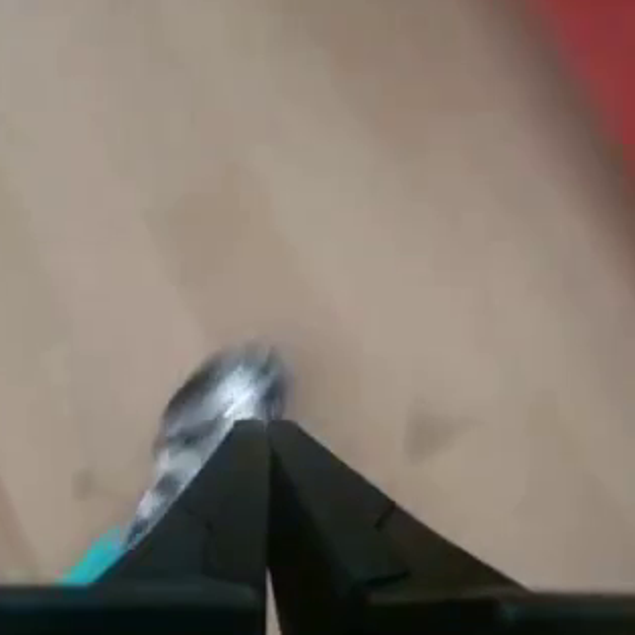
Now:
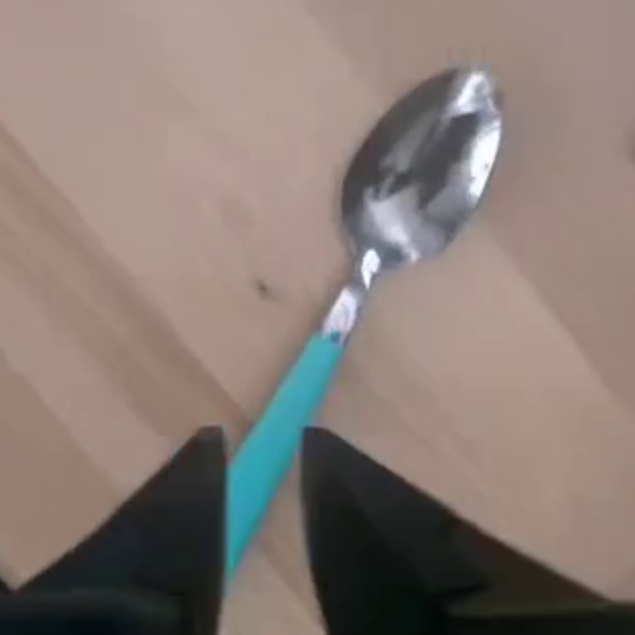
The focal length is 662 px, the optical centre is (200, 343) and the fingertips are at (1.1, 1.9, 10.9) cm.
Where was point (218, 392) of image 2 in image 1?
[26, 549]
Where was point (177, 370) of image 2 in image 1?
[3, 526]
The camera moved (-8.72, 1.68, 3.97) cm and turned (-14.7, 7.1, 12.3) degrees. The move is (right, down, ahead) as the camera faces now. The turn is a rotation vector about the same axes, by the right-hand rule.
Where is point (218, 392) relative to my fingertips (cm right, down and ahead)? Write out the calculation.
In image 1: (26, 549)
Lens distortion: small
Corrected for the turn = (26, 549) rotated by (14.7, -7.1, -12.3) degrees = (-23, 418)
Disparity in x = -23 - 218 = -241 px
Pixels from centre = -23 - 200 = -223 px
Depth = (focal length · move right - pixels from centre · move ahead) / disparity = (662 · (-8.72) - (-223) · 3.97) / (-241) = (-5772.64 - (-885.31)) / (-241) = -4887.33 / (-241) = 20.3 cm
Right of the camera = (x - centre x) · depth / focal length = (218 - 200) · 20.3 / 662 = 0.6 cm
Down from the camera = (y - centre y) · depth / focal length = (392 - 343) · 20.3 / 662 = 1.5 cm
Offset = (right, down, depth) - fingertips = (0.6, 1.5, 20.3) - (1.1, 1.9, 10.9) = (-0.5, -0.4, 9.4) cm
Between the fingers? no
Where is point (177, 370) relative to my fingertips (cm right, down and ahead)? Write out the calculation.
In image 1: (3, 526)
Lens distortion: small
Corrected for the turn = (3, 526) rotated by (14.7, -7.1, -12.3) degrees = (-53, 403)
Disparity in x = -53 - 177 = -230 px
Pixels from centre = -53 - 200 = -253 px
Depth = (focal length · move right - pixels from centre · move ahead) / disparity = (662 · (-8.72) - (-253) · 3.97) / (-230) = (-5772.64 - (-1004.41)) / (-230) = -4768.23 / (-230) = 20.7 cm
Right of the camera = (x - centre x) · depth / focal length = (177 - 200) · 20.7 / 662 = -0.7 cm
Down from the camera = (y - centre y) · depth / focal length = (370 - 343) · 20.7 / 662 = 0.8 cm
Offset = (right, down, depth) - fingertips = (-0.7, 0.8, 20.7) - (1.1, 1.9, 10.9) = (-1.8, -1.1, 9.8) cm
Between the fingers? no
